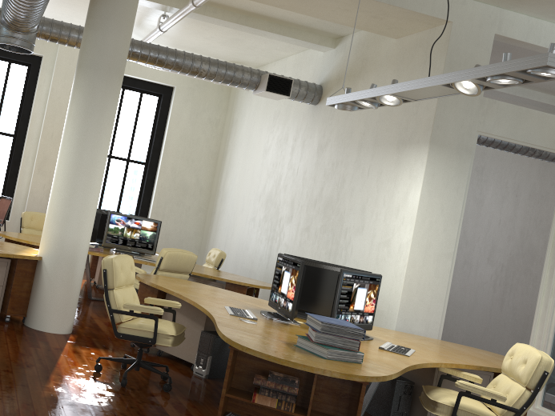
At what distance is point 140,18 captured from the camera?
36.9ft

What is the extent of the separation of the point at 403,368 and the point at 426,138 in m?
3.78

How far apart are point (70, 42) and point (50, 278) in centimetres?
390

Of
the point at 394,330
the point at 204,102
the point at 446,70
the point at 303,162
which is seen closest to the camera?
the point at 394,330

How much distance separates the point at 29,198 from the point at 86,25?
6.55 meters

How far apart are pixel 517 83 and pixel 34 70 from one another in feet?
33.1

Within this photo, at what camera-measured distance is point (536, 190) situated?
13664 millimetres

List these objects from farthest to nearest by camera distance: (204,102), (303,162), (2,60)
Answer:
(204,102)
(2,60)
(303,162)

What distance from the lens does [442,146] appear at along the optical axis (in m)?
8.43

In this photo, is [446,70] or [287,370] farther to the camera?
[446,70]

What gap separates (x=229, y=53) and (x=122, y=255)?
7400 mm

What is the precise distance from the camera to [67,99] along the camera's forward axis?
13115mm

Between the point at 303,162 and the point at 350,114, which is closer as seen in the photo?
the point at 350,114

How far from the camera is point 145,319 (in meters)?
6.12

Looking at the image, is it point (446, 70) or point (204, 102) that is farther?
point (204, 102)

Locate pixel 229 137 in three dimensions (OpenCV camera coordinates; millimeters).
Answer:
(-948, -1409, 14266)

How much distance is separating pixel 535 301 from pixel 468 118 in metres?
5.73

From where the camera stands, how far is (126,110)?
2190 cm

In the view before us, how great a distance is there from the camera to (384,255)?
873 centimetres

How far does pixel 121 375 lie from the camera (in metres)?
6.06

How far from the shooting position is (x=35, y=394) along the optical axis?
16.1ft

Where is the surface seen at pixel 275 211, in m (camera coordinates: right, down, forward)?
(-0.06, 0.06, 11.66)

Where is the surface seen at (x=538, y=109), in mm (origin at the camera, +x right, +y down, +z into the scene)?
(4377, -1730, 13541)
